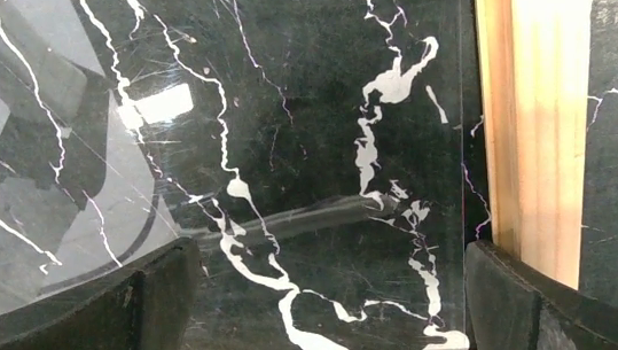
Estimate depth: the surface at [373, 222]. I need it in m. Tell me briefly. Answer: Roughly 0.148 meters.
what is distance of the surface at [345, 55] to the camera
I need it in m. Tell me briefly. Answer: Approximately 0.124 meters.
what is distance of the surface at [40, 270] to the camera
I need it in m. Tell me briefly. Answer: Its depth is about 0.187 meters.
